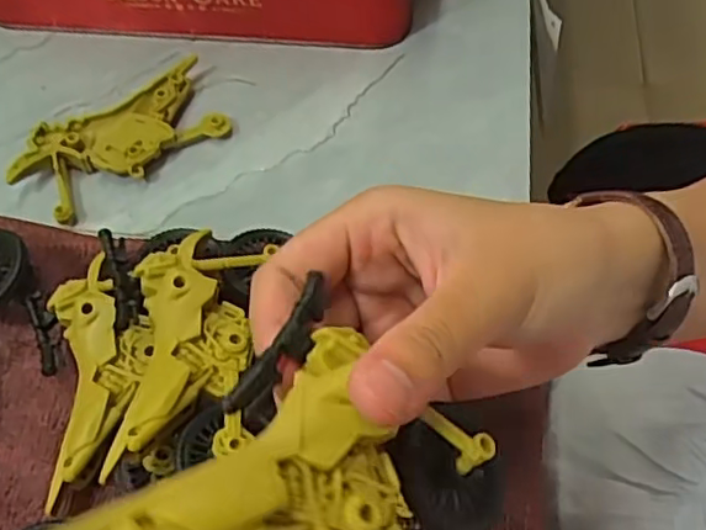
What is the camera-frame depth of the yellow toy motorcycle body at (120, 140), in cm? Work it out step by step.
Edges: (9, 184), (194, 79)
Real size parallel to the image plane ≈ 10.1 cm
Apparent size = √((194 − 9)² + (184 − 79)²) = 213 px
Focal length ≈ 750 px
Depth = focal length × real size ÷ apparent size = 750 × 10.1 ÷ 213 = 35.6 cm
